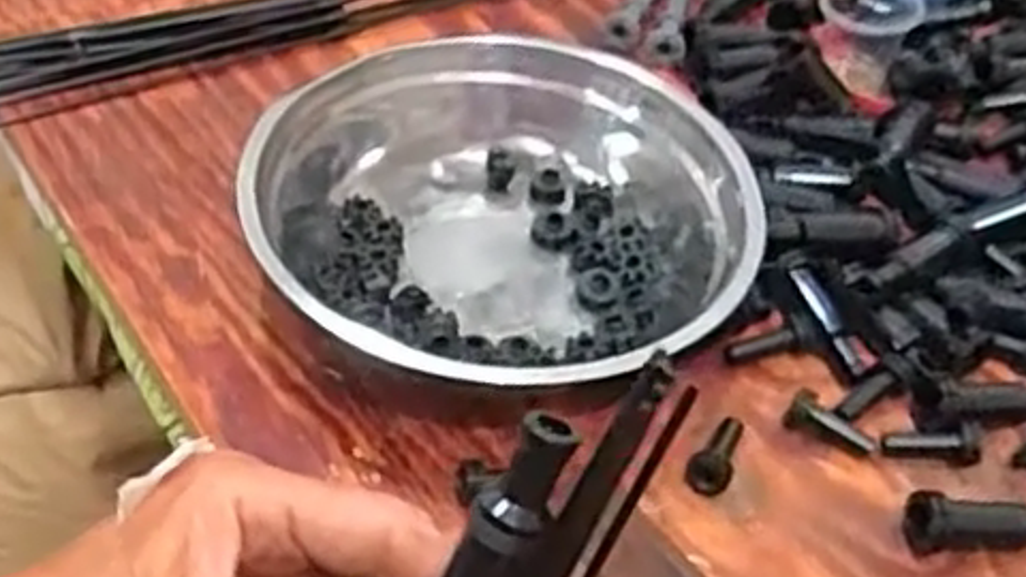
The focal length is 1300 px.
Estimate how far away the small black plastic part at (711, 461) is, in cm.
54.1
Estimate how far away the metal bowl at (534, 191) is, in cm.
58.6
